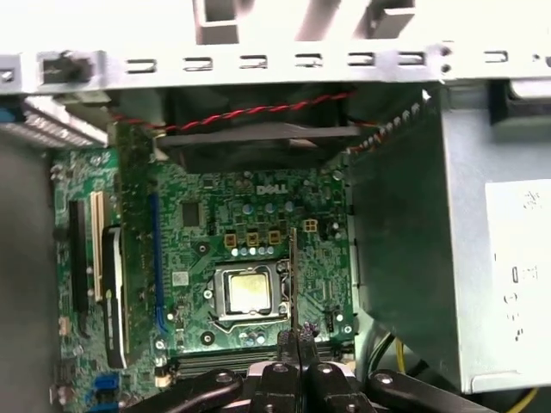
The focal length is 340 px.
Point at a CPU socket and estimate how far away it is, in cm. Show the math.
Pixel: (250, 290)
Endpoints: (248, 261), (251, 320)
Span in pixels = √((251 - 248)² + (320 - 261)²) = 59 px
True span ≈ 4.9 cm
Depth = focal length × true span / span in pixels = 340 × 4.9 / 59 = 28.2 cm
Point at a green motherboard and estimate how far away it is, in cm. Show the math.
Pixel: (194, 228)
Endpoints: (58, 271), (349, 254)
Span in pixels = √((349 - 58)² + (271 - 254)²) = 291 px
True span ≈ 24.4 cm
Depth = focal length × true span / span in pixels = 340 × 24.4 / 291 = 28.5 cm
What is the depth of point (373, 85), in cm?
14.6
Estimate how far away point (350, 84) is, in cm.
14.3
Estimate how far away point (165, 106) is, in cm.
15.2
